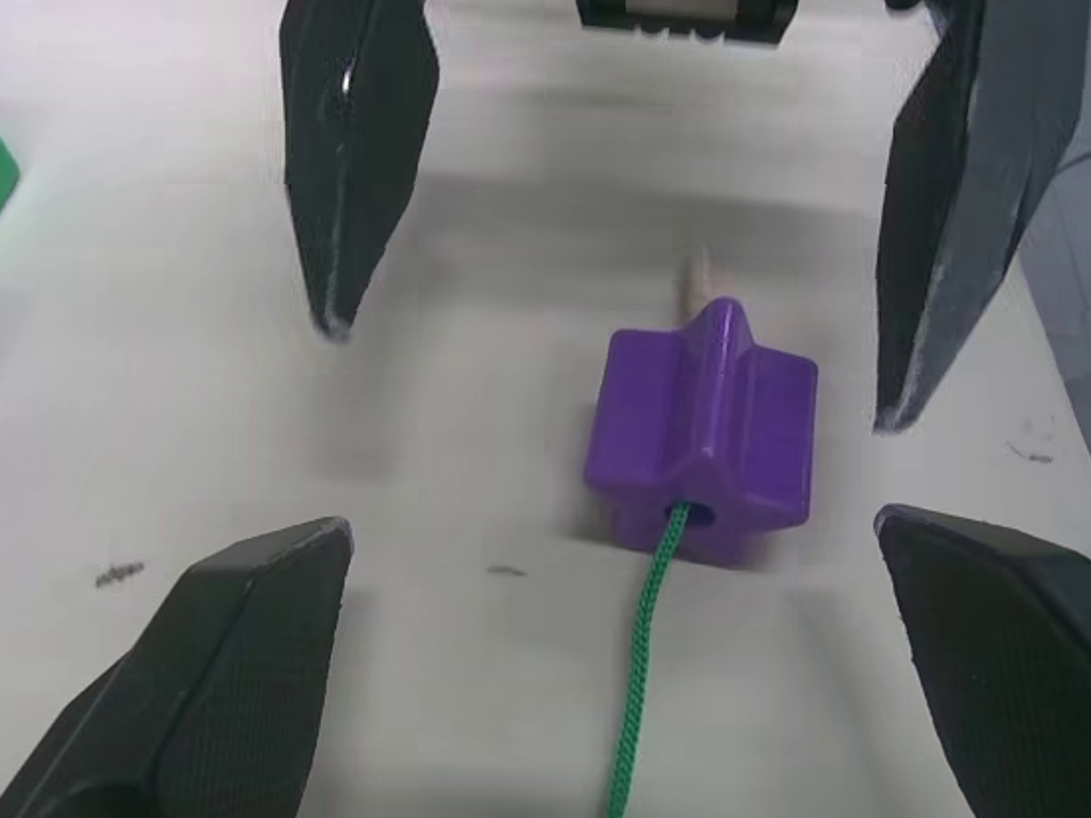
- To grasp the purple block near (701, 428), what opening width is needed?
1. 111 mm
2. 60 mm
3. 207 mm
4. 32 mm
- 4
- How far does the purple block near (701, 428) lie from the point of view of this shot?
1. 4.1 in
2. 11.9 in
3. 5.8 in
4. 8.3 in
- 1
